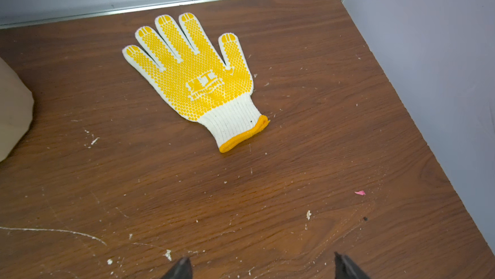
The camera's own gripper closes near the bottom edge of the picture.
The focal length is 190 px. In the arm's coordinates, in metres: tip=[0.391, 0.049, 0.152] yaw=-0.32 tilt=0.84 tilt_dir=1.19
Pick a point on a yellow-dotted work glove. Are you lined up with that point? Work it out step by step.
Yellow-dotted work glove: at (195, 76)
Going straight down, the gripper lands at: (251, 252)
Gap right in the picture ≈ -0.084 m
Gap up in the picture ≈ 0.212 m
Picture right, in the arm's axes = (cos(yaw), sin(yaw)) = (cos(-0.32), sin(-0.32)) = (0.949, -0.315)
Picture up, in the arm's axes = (-sin(yaw), cos(yaw)) = (0.315, 0.949)
Move = gap right × picture right + gap up × picture up = -0.084 × (0.949, -0.315) + 0.212 × (0.315, 0.949) = (-0.013, 0.228) m
Target = tip + move = (0.391, 0.049) + (-0.013, 0.228) = (0.378, 0.277) m
Length of the move = √((-0.013)² + 0.228²) = 0.228 m
Lined up (within 0.02 m)? 0.228 ≥ 0.02, so no
